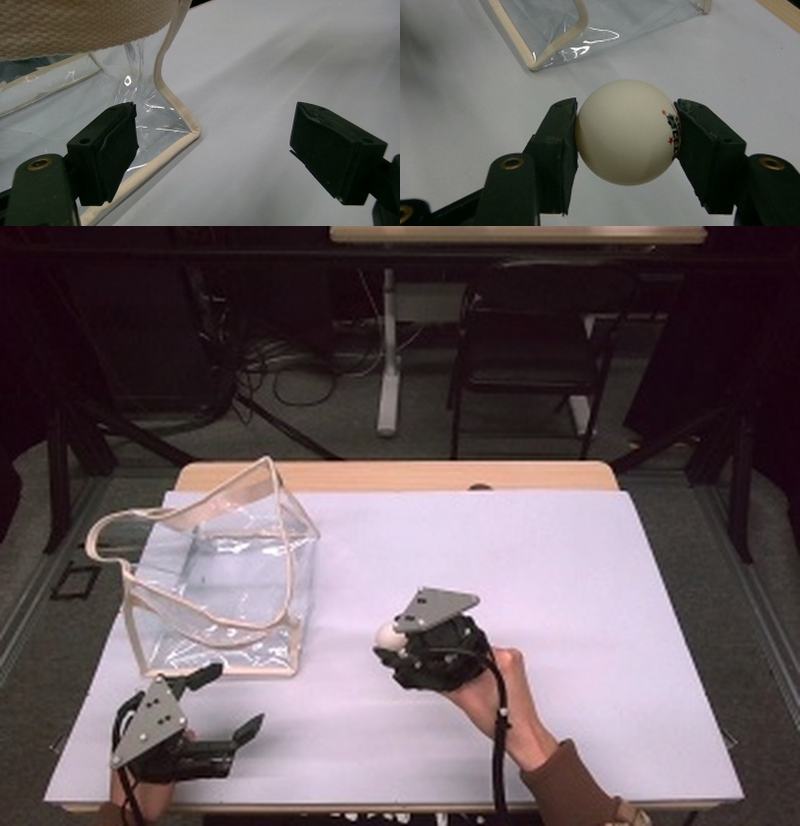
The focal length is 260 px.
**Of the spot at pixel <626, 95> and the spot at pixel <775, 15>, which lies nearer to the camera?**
spot at pixel <626, 95>

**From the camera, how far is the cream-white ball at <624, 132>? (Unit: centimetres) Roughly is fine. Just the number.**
7

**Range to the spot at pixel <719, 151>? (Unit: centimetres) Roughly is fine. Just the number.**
7

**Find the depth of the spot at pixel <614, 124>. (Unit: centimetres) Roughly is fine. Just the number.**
7

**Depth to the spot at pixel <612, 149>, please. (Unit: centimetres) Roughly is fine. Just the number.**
7

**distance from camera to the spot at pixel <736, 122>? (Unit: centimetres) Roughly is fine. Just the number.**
25

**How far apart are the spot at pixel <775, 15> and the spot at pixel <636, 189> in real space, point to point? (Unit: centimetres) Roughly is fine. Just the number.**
33

